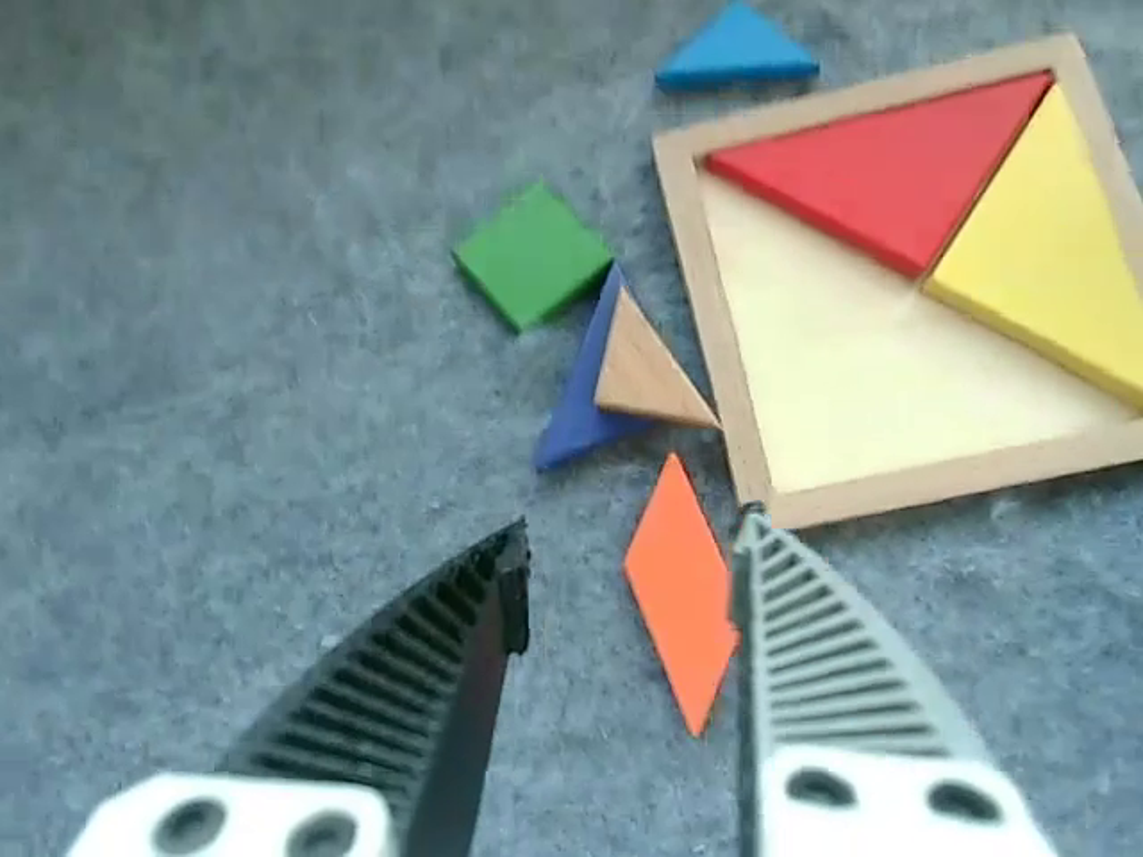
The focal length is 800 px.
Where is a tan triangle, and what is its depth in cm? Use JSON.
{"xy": [640, 382], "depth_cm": 21.3}
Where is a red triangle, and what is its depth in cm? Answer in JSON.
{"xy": [890, 179], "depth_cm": 22.2}
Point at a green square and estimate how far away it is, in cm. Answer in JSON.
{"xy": [533, 257], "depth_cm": 23.2}
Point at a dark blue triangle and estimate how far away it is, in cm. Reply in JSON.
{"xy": [581, 427], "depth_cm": 22.2}
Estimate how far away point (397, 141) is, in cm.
25.6
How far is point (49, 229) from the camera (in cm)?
26.8
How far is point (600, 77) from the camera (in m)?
0.251
